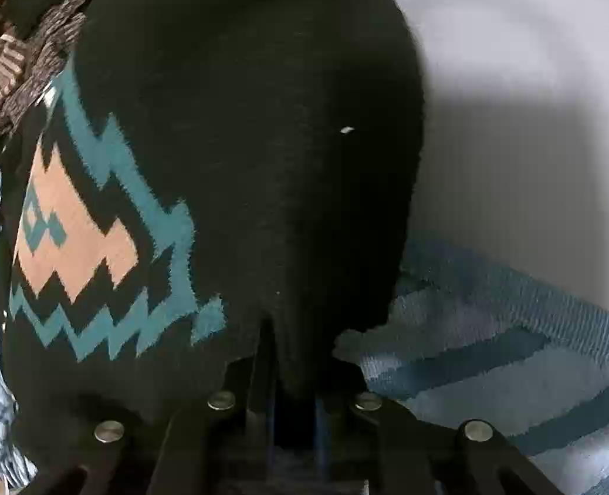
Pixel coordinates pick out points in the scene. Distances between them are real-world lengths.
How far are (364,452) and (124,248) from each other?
0.358 ft

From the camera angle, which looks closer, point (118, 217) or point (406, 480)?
point (406, 480)

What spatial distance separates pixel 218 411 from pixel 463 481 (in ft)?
0.182

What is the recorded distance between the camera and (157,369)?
0.126 meters

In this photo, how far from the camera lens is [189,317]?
118 mm

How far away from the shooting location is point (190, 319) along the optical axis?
0.388ft

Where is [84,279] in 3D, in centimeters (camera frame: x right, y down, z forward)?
(-9.5, 1.5, 13.6)

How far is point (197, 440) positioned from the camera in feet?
0.211

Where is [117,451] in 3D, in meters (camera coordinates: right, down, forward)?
(-0.039, 0.045, 0.061)

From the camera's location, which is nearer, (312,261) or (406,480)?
(406,480)

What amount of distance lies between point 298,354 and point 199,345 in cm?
4.3

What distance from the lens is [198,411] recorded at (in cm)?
7.4

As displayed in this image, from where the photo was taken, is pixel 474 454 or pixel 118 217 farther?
pixel 118 217

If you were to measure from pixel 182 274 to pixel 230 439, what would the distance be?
0.063 meters

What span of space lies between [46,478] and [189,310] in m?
0.076

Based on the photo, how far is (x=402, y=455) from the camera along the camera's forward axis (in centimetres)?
6.1

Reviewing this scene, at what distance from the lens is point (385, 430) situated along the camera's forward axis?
2.71 inches

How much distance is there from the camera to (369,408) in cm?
7.6

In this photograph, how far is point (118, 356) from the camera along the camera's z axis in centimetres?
13.4

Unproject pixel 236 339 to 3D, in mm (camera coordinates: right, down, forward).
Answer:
(-21, 28, 108)

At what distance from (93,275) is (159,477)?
0.107m
